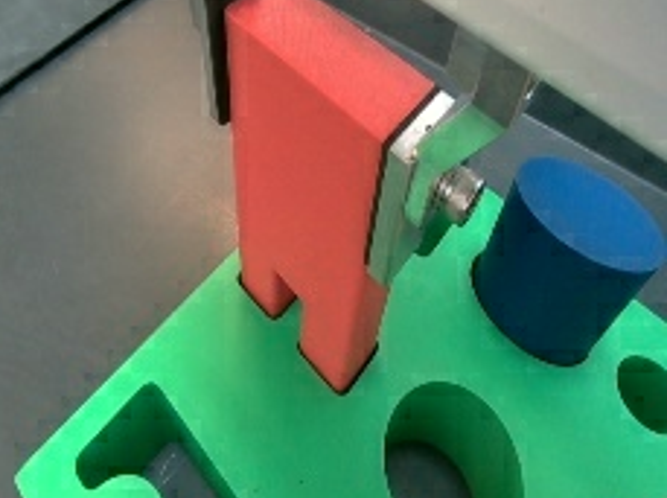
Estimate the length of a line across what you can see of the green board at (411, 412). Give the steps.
Physical span ≈ 22.3 cm
Edges: (80, 412), (630, 412)
Apparent span = 630 − 80 = 550 px
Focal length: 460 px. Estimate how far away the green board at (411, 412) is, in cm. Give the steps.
Distance from the camera = focal length × physical span ÷ apparent span = 460 × 22.3 ÷ 550 = 18.7 cm
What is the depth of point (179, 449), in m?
0.218
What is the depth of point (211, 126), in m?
0.335
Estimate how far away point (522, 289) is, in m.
0.184
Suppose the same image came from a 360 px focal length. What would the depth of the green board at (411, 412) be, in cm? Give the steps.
Distance from the camera = focal length × physical span ÷ apparent span = 360 × 22.3 ÷ 550 = 14.6 cm
